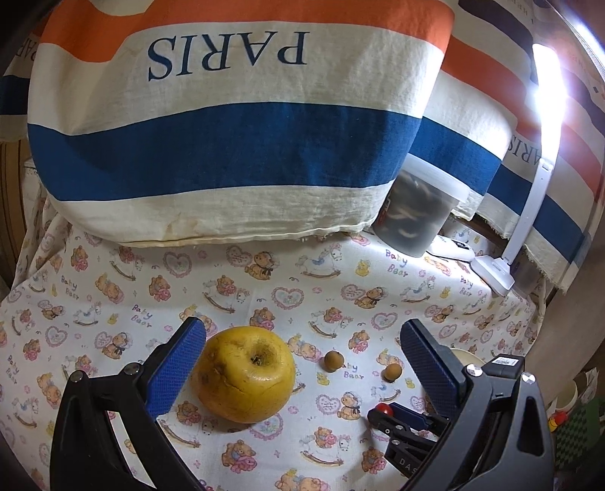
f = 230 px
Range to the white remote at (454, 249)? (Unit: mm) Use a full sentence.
The white remote at (454, 249) lies at roughly 304 millimetres from the camera.

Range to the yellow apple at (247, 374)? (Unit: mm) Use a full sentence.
The yellow apple at (247, 374) lies at roughly 149 millimetres from the camera.

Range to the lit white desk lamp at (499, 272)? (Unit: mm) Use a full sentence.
The lit white desk lamp at (499, 272) lies at roughly 295 millimetres from the camera.

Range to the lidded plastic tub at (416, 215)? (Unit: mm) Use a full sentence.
The lidded plastic tub at (416, 215) lies at roughly 236 millimetres from the camera.

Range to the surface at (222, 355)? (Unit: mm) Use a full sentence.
The surface at (222, 355) lies at roughly 155 millimetres from the camera.

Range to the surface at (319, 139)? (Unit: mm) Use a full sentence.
The surface at (319, 139) lies at roughly 158 millimetres from the camera.

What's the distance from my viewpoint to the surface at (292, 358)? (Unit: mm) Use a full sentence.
The estimated depth of the surface at (292, 358) from the camera is 184 millimetres.

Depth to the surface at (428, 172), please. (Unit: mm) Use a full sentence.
The distance between the camera and the surface at (428, 172) comes out to 203 millimetres.

